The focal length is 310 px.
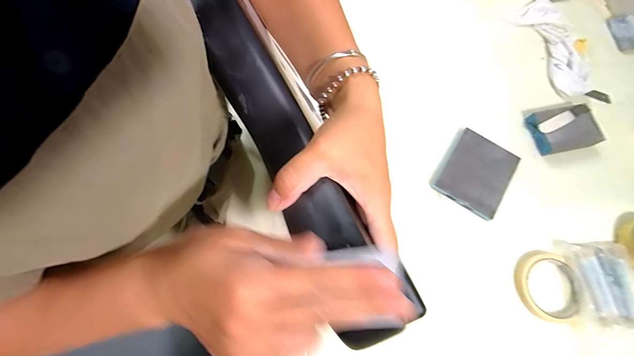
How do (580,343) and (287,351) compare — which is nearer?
(287,351)

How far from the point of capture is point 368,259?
179mm

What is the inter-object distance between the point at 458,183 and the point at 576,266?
198 mm

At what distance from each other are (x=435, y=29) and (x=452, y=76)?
12.3 centimetres

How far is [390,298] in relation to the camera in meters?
0.17

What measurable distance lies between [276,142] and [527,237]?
16.66 inches

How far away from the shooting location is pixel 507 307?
44.2 cm

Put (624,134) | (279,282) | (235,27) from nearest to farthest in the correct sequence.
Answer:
(279,282), (235,27), (624,134)

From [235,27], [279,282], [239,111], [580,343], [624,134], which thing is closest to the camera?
[279,282]

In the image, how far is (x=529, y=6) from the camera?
59.9 cm

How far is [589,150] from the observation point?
514 millimetres

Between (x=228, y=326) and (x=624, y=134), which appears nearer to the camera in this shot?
(x=228, y=326)

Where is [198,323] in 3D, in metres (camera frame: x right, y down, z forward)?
(-0.068, 0.083, 0.180)

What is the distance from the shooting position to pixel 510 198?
1.573 ft

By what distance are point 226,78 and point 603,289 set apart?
55.7cm

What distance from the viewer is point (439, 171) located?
1.585ft

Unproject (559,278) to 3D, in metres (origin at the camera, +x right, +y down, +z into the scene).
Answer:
(0.342, 0.142, 0.444)

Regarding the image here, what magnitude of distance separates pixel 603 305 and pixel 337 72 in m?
0.49

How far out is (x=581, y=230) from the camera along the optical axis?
0.47m

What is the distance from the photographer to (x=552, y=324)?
0.43m

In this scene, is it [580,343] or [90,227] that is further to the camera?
[580,343]

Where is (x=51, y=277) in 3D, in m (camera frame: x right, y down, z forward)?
(-0.176, 0.066, 0.209)

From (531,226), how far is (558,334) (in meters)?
0.14
